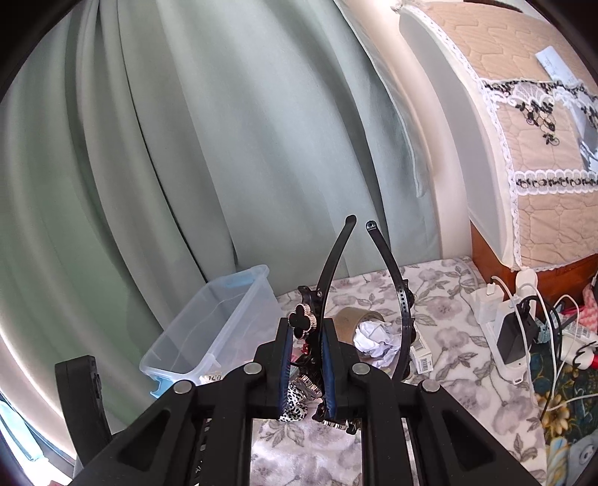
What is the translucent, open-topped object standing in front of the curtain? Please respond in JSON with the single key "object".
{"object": "plastic storage bin"}
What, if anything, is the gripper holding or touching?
The gripper is holding a curved black item that resembles a headband.
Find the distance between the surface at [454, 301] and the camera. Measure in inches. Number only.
14.6
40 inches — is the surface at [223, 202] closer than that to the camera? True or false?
True
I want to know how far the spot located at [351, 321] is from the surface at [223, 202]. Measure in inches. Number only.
14.9
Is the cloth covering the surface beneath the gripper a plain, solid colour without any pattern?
No, it is patterned.
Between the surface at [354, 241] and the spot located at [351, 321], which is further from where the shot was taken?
surface at [354, 241]
